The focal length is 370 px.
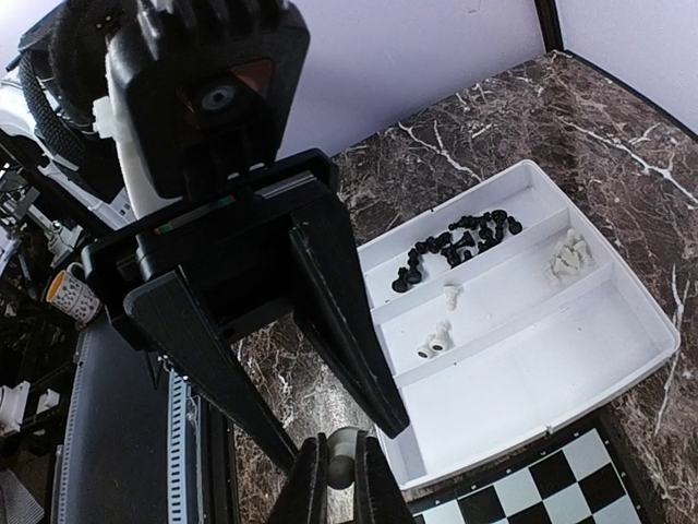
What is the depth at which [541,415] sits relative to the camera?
274 millimetres

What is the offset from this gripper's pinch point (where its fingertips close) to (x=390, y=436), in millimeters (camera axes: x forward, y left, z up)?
(23, -17, -6)

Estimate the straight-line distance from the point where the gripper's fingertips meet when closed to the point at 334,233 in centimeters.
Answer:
6.9

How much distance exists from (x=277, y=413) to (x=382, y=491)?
375mm

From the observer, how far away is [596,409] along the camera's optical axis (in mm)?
242

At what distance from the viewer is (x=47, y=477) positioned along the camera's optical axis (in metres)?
0.55

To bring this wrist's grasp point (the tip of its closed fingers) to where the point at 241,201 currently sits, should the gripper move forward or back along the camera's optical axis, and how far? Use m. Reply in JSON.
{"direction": "forward", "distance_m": 0.031}

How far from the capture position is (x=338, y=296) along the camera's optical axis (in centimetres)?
11.7

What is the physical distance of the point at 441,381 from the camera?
0.34 m

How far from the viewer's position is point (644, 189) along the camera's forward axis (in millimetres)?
330

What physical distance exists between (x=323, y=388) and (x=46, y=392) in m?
0.81

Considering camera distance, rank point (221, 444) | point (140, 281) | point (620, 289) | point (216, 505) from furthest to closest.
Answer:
1. point (221, 444)
2. point (216, 505)
3. point (620, 289)
4. point (140, 281)

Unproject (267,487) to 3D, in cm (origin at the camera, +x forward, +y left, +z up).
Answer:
(35.7, 7.9, -24.7)

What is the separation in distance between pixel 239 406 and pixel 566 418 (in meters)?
0.26

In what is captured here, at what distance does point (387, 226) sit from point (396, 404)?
0.40 m

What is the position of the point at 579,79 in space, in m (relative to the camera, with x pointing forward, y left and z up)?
(0.472, -0.393, 0.300)

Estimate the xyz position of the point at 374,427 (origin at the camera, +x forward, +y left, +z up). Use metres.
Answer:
(0.346, -0.035, -0.163)

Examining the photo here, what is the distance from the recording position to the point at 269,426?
3.85 inches

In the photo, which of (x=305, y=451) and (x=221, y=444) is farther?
(x=221, y=444)

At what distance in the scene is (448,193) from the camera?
475 millimetres

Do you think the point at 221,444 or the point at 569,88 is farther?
the point at 569,88

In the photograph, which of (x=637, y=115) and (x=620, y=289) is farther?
(x=637, y=115)

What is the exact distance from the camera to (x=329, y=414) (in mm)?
378

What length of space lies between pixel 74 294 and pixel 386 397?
87.4 centimetres

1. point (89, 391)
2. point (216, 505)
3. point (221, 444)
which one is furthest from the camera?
point (89, 391)

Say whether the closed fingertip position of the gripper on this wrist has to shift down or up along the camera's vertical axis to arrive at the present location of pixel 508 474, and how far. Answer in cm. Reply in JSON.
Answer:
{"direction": "down", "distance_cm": 12.0}

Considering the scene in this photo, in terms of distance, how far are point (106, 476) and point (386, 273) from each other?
1.852 feet
